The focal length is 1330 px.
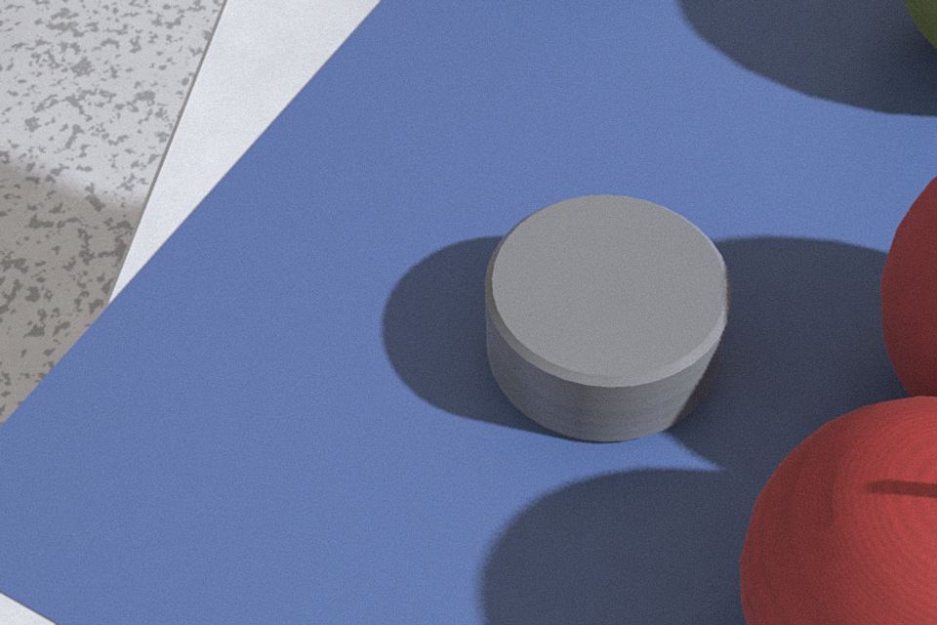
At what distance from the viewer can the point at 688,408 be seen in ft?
0.884

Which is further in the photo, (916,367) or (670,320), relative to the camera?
(670,320)

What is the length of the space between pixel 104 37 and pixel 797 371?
1.126m

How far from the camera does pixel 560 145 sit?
322 millimetres

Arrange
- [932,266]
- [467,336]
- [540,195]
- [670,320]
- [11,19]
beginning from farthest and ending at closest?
[11,19]
[540,195]
[467,336]
[670,320]
[932,266]

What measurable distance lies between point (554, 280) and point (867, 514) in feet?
0.291

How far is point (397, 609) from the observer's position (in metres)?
0.249

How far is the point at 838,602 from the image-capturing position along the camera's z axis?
0.644 feet

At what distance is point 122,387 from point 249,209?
5.4 cm

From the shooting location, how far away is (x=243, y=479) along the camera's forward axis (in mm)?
267

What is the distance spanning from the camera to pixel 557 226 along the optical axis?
0.276 meters

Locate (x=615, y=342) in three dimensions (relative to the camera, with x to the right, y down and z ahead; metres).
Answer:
(0.028, 0.006, 0.258)

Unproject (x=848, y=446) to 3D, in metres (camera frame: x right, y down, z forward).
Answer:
(0.059, 0.021, 0.208)

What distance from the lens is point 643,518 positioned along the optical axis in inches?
10.20

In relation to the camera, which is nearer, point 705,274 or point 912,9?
point 705,274

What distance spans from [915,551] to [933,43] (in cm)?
16.8

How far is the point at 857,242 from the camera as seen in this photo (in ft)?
0.985
